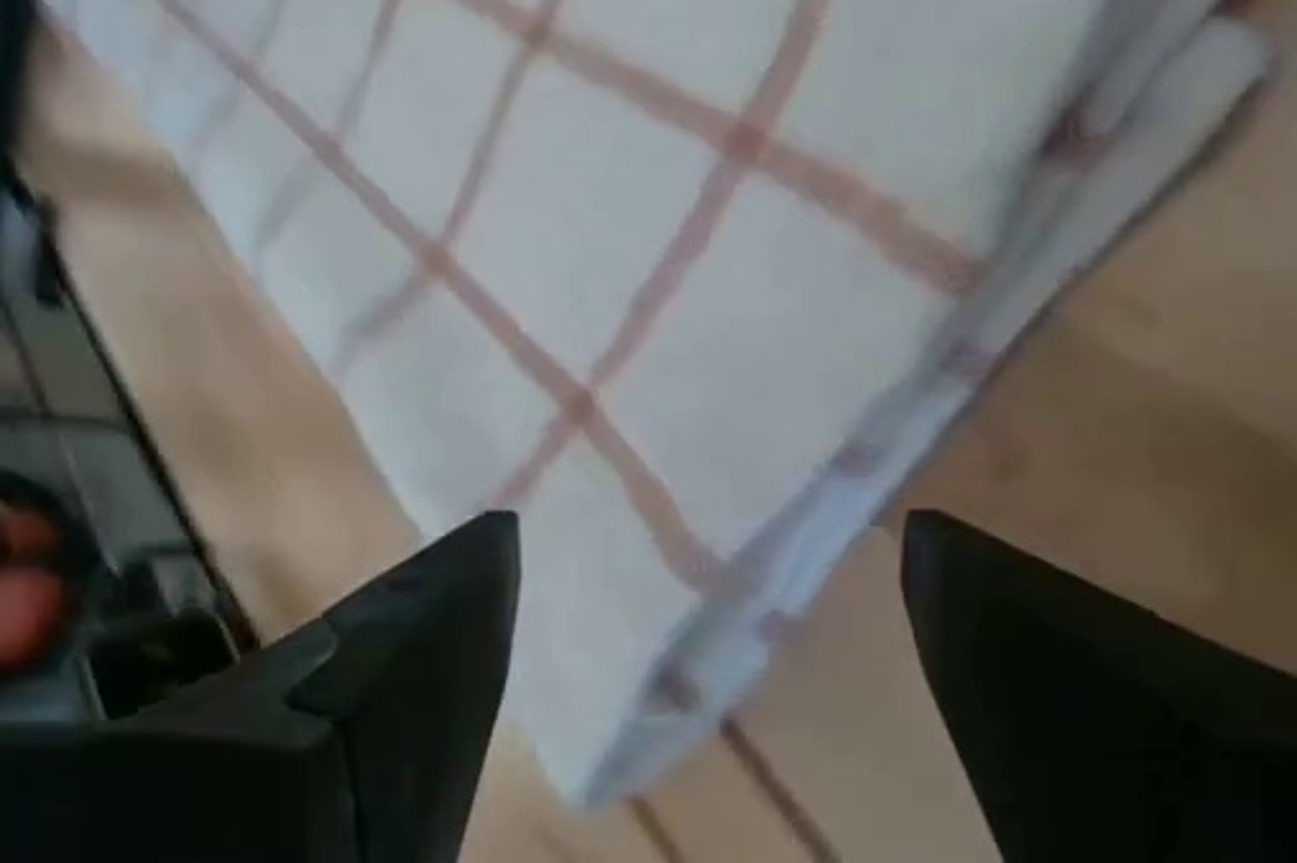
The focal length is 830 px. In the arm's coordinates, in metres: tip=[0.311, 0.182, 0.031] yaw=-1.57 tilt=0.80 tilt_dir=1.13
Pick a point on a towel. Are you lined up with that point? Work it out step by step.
Towel: pixel (675, 174)
Going straight down, the gripper lands at: (876, 507)
Offset right in the picture ≈ -0.044 m
Offset up in the picture ≈ 0.060 m
Picture right, in the arm's axes = (cos(yaw), sin(yaw)) = (cos(-1.57), sin(-1.57)) = (0.001, -1.000)
Picture up, in the arm's axes = (-sin(yaw), cos(yaw)) = (1.000, 0.001)
Move = offset right × picture right + offset up × picture up = -0.044 × (0.001, -1.000) + 0.060 × (1.000, 0.001) = (0.060, 0.044) m
Target = tip + move = (0.311, 0.182) + (0.060, 0.044) = (0.371, 0.226) m
Length of the move = √(0.060² + 0.044²) = 0.074 m
Lined up (within 0.02 m)? 0.074 ≥ 0.02, so no
